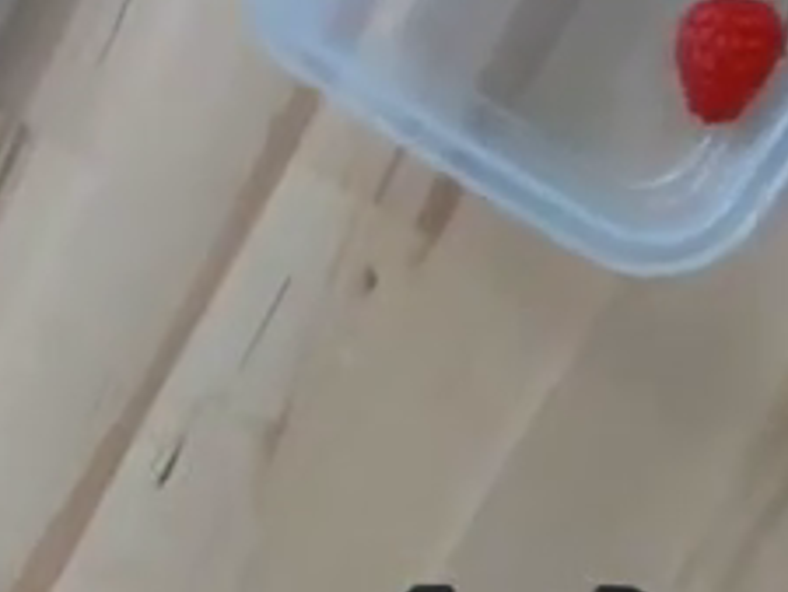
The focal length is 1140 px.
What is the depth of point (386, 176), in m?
0.283
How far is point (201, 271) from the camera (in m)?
0.293
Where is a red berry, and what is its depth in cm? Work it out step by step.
Location: (730, 50)
Endpoints: (677, 59), (779, 59)
Size in the image = 779 - 677 = 102 px
True size ≈ 2.3 cm
Distance = focal length * true size / size in the image = 1140 * 2.3 / 102 = 25.7 cm
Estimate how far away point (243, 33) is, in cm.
28.8
